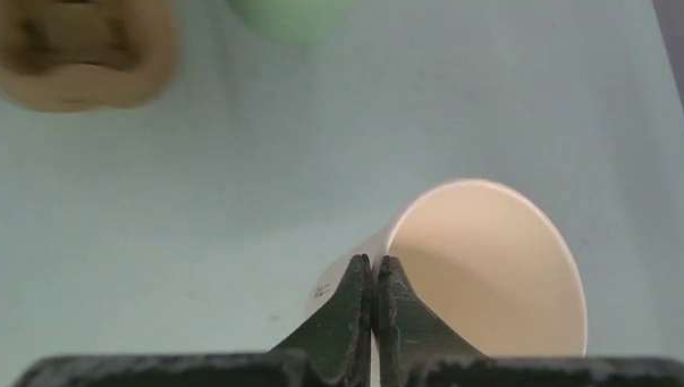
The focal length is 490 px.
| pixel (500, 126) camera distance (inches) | 18.0 |
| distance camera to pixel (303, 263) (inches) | 14.6 |
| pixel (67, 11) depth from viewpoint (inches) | 12.5 |
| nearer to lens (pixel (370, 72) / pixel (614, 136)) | pixel (370, 72) |
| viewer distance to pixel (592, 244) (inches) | 18.4 |
